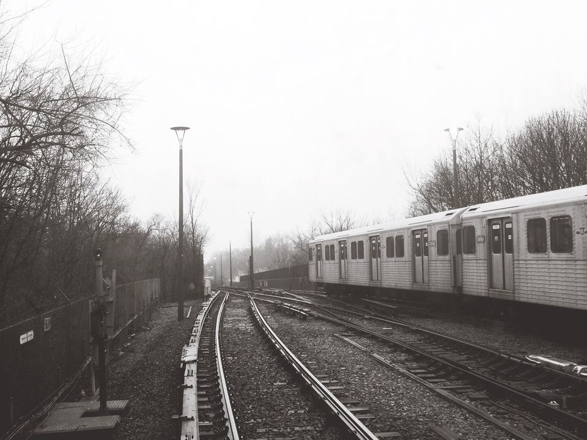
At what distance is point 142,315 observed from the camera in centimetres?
2002

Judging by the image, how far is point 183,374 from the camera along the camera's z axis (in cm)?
1020

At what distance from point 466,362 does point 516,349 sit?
84.2 inches

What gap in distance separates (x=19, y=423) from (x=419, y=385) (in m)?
5.42

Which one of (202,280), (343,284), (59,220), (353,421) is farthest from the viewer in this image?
(202,280)

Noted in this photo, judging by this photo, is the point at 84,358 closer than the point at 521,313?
Yes

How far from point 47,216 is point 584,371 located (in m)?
9.57

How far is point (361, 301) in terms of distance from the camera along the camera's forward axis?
2588 centimetres

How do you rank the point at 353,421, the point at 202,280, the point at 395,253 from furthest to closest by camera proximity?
the point at 202,280 > the point at 395,253 > the point at 353,421

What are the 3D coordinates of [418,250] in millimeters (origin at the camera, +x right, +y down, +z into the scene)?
(4162, 1007, 19770)

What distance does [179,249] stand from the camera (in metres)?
22.2

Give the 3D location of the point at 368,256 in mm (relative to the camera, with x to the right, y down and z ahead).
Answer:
(3056, 1484, 24251)

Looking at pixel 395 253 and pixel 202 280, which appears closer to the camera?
pixel 395 253

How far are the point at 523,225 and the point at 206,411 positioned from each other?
360 inches

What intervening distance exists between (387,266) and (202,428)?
16029mm

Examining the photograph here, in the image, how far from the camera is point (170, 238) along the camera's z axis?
4237 centimetres

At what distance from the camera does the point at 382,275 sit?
74.6 feet

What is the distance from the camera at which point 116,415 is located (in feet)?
23.8

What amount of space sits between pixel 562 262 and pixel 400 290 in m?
10.6

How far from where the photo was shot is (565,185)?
27.1 meters

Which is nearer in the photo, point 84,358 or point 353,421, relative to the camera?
point 353,421

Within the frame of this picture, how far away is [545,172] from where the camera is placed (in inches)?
1104

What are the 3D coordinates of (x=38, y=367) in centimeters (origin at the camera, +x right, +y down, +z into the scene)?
(-334, 193, 784)
